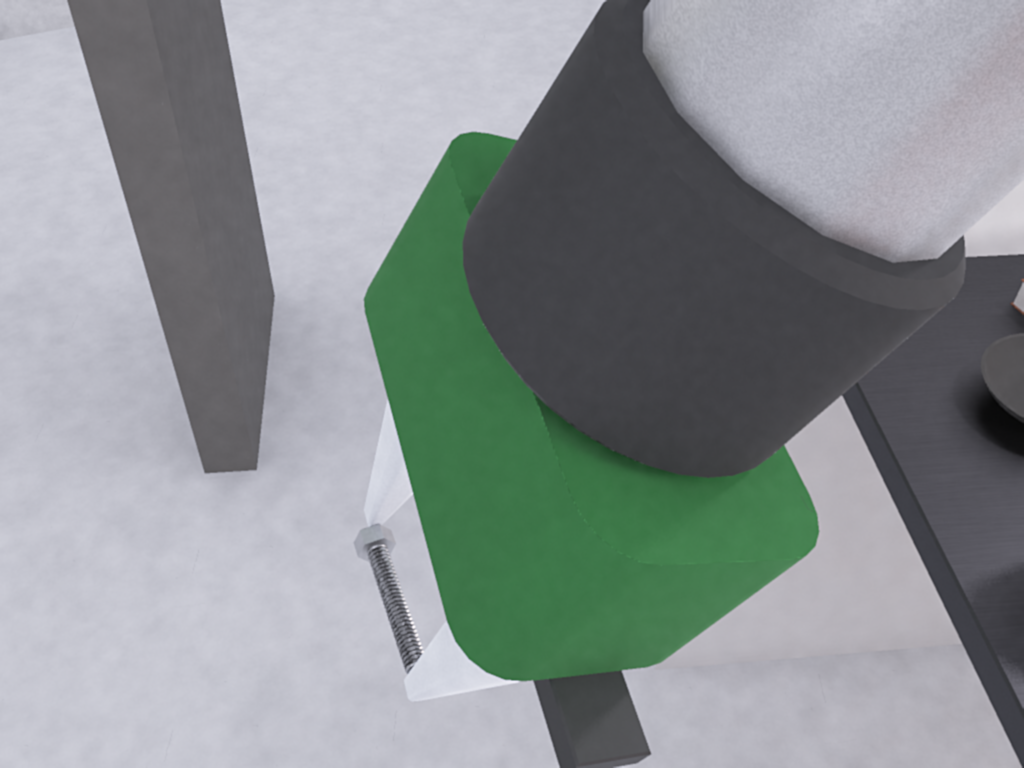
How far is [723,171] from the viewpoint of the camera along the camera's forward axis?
13.3cm

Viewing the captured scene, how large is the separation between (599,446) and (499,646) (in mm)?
41

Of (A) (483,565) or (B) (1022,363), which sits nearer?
(A) (483,565)

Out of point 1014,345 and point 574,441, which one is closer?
point 574,441

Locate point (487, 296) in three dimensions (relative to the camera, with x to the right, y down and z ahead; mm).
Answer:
(-4, -14, 164)

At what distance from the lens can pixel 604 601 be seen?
162 millimetres

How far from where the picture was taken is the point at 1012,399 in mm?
817

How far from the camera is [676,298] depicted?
0.463 feet

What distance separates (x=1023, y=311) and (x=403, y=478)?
32.04 inches

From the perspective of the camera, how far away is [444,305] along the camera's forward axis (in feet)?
0.632

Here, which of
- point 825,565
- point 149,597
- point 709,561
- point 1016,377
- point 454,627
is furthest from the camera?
point 149,597

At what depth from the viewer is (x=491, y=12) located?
11.169 feet

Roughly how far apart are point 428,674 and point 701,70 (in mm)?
153

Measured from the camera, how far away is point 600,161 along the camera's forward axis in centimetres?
14.1

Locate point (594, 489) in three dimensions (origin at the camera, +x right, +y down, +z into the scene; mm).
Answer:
(13, 17, 158)

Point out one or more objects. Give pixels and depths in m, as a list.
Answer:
- bolt (377, 553): 0.269 m

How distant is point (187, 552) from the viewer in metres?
1.776

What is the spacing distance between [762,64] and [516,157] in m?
0.047
